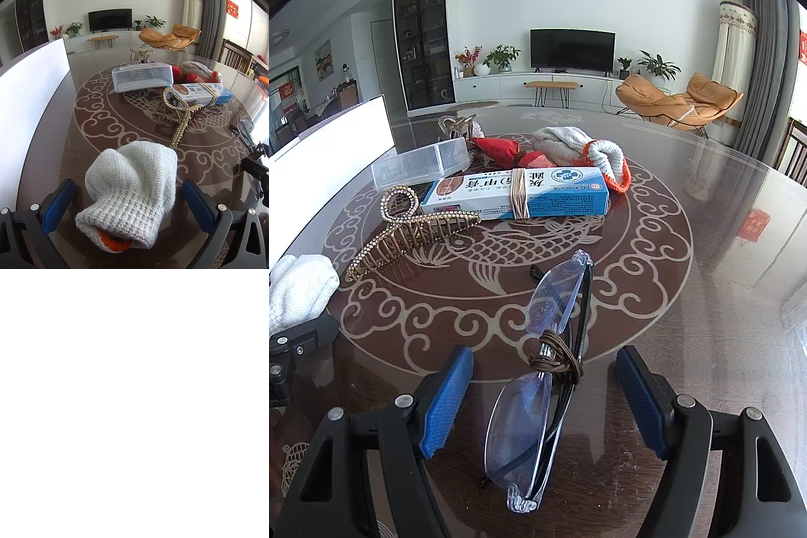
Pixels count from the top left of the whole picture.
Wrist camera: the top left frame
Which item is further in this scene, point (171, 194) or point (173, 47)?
point (173, 47)

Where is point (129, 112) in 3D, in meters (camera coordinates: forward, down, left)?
(0.177, -0.031, 0.007)

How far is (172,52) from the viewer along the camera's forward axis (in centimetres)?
43.3

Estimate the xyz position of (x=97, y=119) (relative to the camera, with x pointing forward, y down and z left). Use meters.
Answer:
(0.166, -0.020, 0.050)

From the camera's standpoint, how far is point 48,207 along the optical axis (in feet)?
0.195

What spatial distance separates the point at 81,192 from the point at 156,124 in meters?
0.119

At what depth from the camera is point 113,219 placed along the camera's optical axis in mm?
57

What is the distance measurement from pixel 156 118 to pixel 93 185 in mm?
121

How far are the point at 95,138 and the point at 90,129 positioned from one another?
16mm

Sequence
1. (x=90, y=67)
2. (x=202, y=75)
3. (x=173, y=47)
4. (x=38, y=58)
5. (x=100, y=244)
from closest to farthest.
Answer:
(x=100, y=244)
(x=38, y=58)
(x=202, y=75)
(x=90, y=67)
(x=173, y=47)

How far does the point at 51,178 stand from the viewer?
0.111 m

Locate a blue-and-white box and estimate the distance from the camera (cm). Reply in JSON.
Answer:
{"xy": [201, 94], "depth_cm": 17.9}

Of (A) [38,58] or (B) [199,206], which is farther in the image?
(A) [38,58]

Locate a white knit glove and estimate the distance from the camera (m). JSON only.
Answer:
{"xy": [130, 190], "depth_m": 0.074}

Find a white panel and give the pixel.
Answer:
[6,116]

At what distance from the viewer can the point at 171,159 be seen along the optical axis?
9.8 cm

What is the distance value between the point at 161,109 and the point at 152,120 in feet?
0.082

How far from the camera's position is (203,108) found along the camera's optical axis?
19.6 cm

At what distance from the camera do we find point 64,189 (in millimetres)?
86

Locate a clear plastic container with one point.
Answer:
(142, 77)

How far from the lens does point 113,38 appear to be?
1.992 metres
